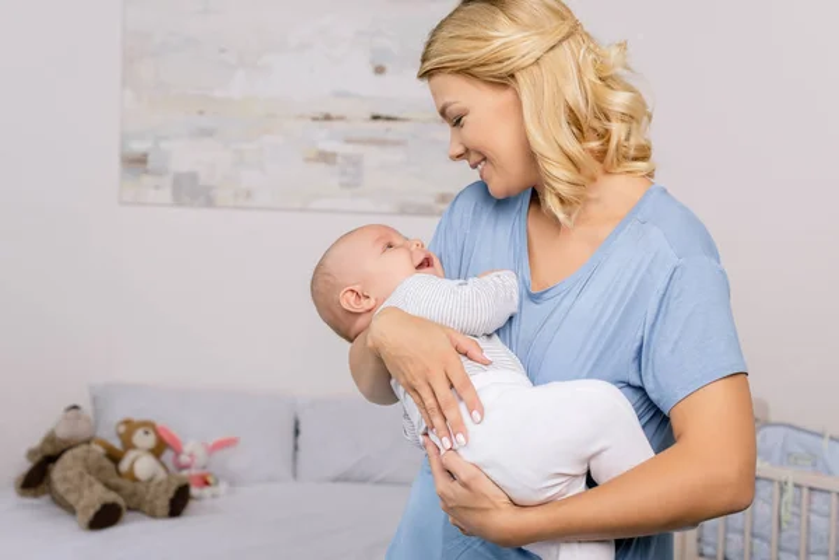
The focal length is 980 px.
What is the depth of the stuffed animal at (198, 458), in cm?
329.3
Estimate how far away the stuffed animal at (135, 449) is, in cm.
326.4
